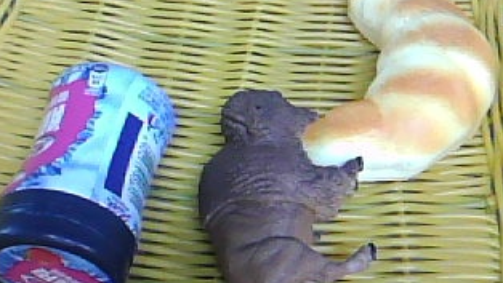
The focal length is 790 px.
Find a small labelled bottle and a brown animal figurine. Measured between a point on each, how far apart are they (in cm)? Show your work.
Small labelled bottle: at (56, 243), depth ≈ 24.1 cm
Brown animal figurine: at (263, 195), depth ≈ 28.1 cm
Gap in the image plane ≈ 6.4 cm
Depth gap = 28.1 - 24.1 = 4.0 cm
Distance = √(gap in the image plane² + depth gap²) = √(6.4² + 4.0²) = 7.5 cm
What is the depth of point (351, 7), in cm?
36.6
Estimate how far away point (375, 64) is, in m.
0.357
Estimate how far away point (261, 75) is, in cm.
35.1
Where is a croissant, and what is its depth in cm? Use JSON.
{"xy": [426, 99], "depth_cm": 30.2}
